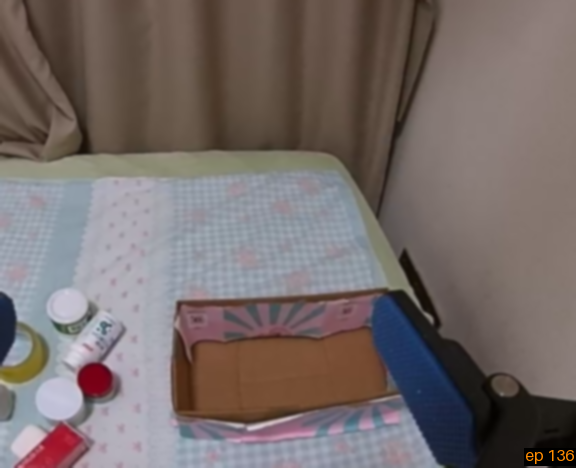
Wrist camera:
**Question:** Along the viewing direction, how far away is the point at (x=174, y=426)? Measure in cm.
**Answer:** 51.7 cm

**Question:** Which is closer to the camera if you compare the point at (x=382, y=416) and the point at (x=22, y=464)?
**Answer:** the point at (x=22, y=464)

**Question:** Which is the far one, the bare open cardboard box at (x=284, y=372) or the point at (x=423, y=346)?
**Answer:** the bare open cardboard box at (x=284, y=372)

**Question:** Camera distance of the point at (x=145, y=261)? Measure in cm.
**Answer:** 71.1 cm

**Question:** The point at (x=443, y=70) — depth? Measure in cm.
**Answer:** 81.3 cm

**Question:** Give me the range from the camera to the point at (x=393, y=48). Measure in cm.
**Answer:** 85.6 cm

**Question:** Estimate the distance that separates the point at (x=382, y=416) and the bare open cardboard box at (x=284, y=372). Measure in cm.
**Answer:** 16.0 cm

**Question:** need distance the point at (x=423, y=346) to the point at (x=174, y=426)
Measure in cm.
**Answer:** 51.5 cm

